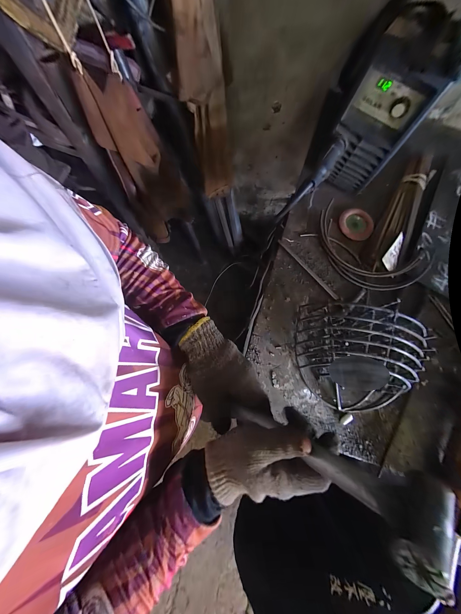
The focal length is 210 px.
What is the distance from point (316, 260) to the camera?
480 millimetres

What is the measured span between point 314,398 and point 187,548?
0.289 metres

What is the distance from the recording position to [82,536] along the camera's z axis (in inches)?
6.34

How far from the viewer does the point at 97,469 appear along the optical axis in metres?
0.178

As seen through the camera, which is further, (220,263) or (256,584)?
(220,263)

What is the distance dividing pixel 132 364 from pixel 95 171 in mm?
740

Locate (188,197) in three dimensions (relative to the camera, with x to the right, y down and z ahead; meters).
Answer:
(-0.213, -0.556, 1.048)

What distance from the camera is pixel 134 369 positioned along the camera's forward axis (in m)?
0.230

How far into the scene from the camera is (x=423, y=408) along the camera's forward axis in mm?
422

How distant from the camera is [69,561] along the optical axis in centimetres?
15.3

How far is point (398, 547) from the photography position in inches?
5.46

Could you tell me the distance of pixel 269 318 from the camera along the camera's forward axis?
0.433m

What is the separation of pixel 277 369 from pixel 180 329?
221 millimetres

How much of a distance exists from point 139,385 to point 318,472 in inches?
8.15

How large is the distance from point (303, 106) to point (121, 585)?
1128 millimetres

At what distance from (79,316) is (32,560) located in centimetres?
15.5

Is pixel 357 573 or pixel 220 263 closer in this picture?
pixel 357 573

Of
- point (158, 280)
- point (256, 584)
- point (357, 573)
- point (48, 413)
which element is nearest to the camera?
point (48, 413)

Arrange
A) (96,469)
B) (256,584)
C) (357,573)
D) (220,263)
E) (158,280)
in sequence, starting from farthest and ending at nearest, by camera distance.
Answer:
(220,263), (256,584), (357,573), (158,280), (96,469)

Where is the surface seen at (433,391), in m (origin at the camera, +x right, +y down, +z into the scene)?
(0.423, 0.176, 0.432)

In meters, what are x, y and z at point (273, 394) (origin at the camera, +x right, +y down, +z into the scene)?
(0.083, 0.170, 0.399)

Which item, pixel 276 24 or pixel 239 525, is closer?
pixel 276 24

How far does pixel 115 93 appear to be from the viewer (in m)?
0.457
